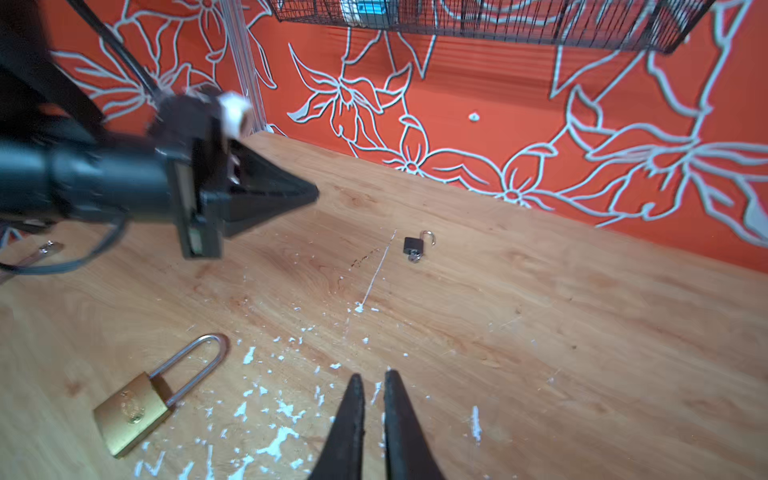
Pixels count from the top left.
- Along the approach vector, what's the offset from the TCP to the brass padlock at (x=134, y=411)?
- roughly 98mm
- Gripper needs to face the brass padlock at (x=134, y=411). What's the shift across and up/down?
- 227mm left / 172mm down
